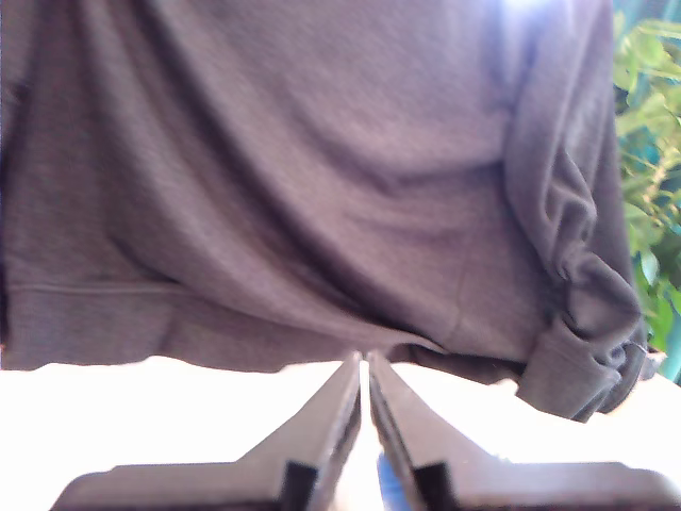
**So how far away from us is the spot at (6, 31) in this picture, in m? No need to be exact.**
It's 0.32 m away.

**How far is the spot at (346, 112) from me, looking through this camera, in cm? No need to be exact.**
It's about 41 cm away.

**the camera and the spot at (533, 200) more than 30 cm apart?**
Yes.

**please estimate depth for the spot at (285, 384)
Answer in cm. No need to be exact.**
45 cm from the camera.

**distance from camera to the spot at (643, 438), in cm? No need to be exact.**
Depth: 48 cm.

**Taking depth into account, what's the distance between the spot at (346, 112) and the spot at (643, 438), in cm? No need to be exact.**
Around 43 cm, point to point.

